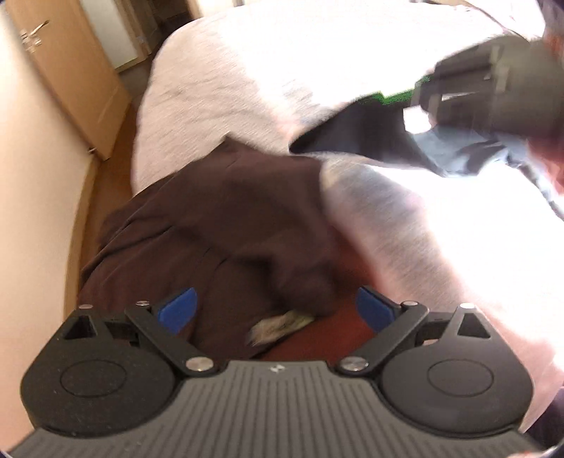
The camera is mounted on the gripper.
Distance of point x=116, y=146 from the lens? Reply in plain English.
Point x=116, y=146 sits 146.3 cm from the camera.
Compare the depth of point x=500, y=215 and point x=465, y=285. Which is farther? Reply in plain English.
Seen from the camera, of point x=500, y=215 and point x=465, y=285 the further one is point x=500, y=215.
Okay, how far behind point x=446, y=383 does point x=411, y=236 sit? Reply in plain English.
The depth offset of point x=411, y=236 relative to point x=446, y=383 is 23.2 cm.
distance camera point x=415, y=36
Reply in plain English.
The z-distance from the camera to point x=415, y=36 is 57.6 cm.
